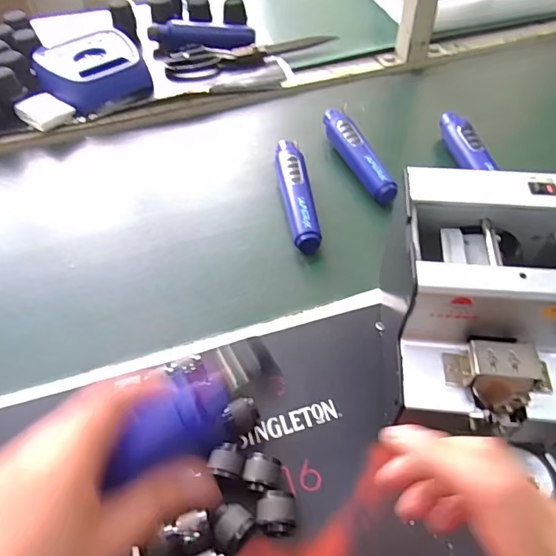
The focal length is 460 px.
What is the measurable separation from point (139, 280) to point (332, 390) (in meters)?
0.243

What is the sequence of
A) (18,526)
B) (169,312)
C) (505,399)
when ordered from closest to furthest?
(18,526), (505,399), (169,312)

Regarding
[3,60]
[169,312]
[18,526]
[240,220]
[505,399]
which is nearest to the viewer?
[18,526]

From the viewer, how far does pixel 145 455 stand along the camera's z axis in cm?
23.8

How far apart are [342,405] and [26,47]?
727mm

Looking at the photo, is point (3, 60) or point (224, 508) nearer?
point (224, 508)

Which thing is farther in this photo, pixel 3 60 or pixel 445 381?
pixel 3 60

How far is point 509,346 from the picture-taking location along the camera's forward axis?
32.0 centimetres

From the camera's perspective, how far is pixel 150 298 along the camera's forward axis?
502 millimetres

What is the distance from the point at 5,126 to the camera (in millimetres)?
671

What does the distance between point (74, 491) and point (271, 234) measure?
376 mm

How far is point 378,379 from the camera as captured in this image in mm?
413

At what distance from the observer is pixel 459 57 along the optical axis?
762 millimetres

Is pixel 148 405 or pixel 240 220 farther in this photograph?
pixel 240 220

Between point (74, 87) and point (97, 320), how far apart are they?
400 millimetres

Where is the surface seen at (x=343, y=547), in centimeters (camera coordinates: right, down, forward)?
(4.8, 19.6, 33.7)

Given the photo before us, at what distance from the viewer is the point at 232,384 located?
0.229m

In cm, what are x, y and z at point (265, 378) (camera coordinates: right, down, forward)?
(-1.1, 9.2, 42.0)

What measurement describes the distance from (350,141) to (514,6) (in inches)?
18.51

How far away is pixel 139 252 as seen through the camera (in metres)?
0.528

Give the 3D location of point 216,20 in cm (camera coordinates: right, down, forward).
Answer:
(-10.9, -45.7, 82.2)

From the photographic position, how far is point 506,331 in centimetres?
34.6

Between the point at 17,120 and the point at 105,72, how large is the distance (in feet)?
0.478
